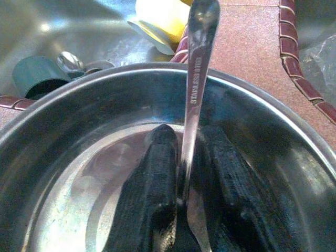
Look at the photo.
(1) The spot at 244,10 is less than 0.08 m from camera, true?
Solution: no
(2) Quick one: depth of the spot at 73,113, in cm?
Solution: 11.6 cm
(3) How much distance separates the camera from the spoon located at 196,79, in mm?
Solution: 81 mm
